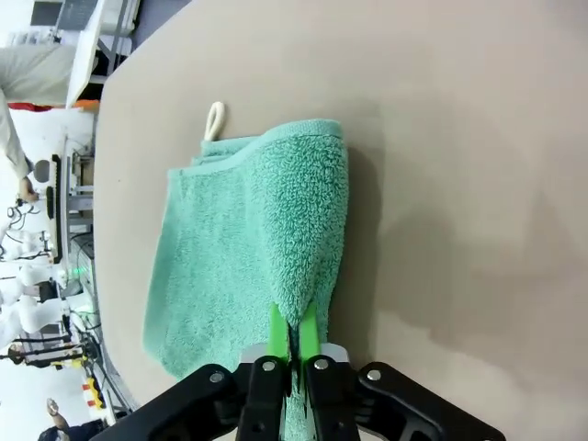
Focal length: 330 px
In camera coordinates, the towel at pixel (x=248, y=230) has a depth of 0.20 metres.
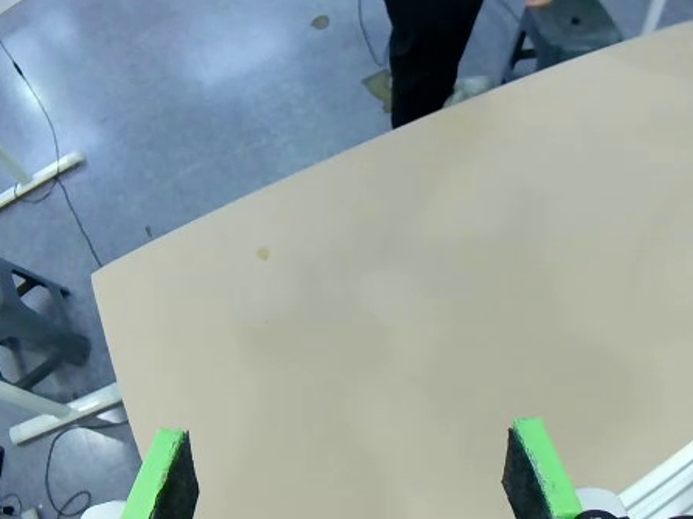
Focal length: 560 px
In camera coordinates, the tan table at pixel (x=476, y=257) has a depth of 0.74 metres.
